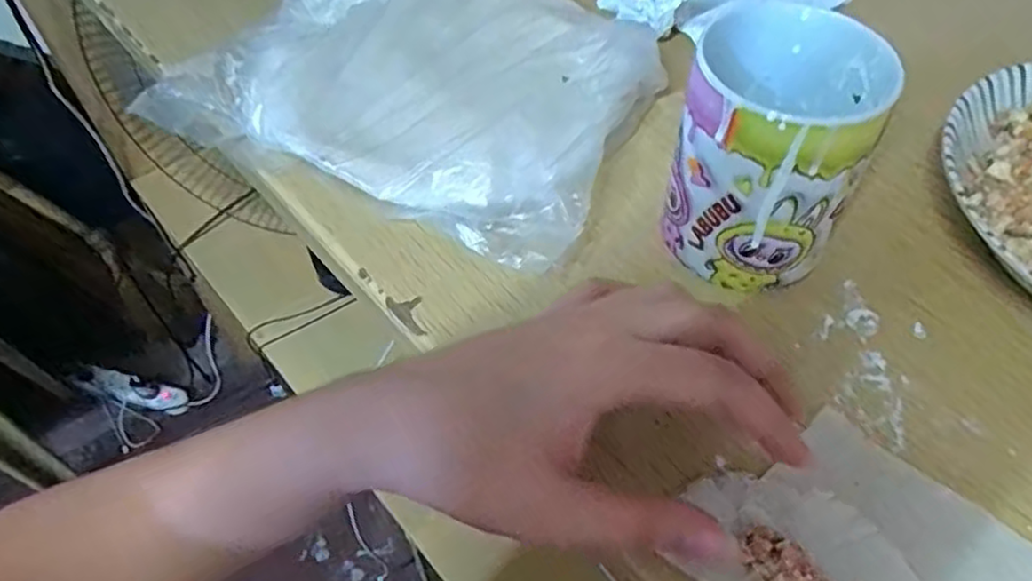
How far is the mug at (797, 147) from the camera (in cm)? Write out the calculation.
Endpoints: (833, 10), (699, 277)
Real span ≈ 13.2 cm
Apparent span = sqrt((833 - 699)^2 + (277 - 10)^2) = 299 px
Focal length ≈ 690 px
Depth = focal length * real span / apparent span = 690 * 13.2 / 299 = 30.5 cm
